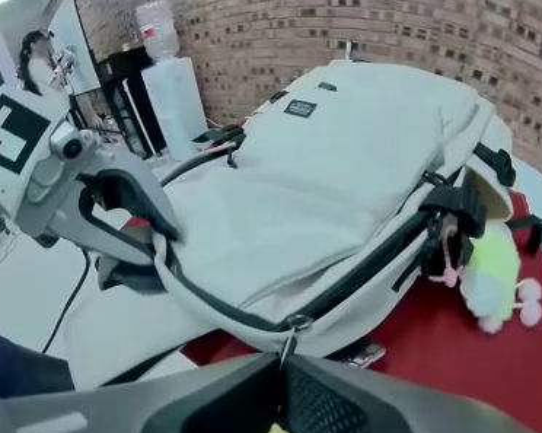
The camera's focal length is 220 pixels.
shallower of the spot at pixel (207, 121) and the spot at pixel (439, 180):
the spot at pixel (439, 180)
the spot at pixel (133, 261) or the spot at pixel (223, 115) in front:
the spot at pixel (133, 261)
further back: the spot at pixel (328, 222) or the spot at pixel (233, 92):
the spot at pixel (233, 92)
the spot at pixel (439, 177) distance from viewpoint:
7.5 inches
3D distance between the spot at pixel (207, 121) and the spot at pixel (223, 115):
7.3 inches
